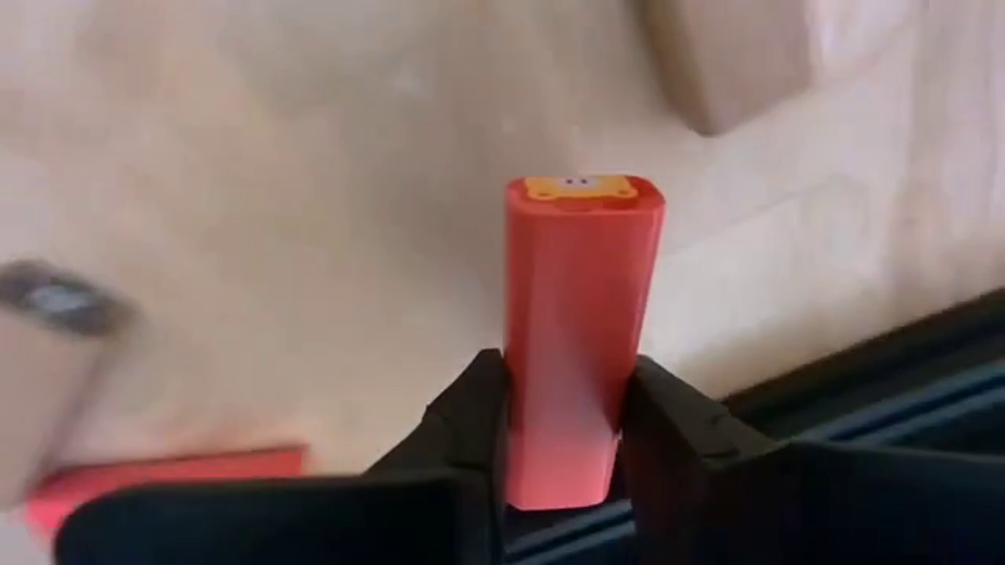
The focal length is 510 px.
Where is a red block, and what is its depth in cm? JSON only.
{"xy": [575, 330], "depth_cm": 8.2}
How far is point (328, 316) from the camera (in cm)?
13.0
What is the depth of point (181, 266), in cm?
11.8
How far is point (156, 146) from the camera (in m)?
0.103
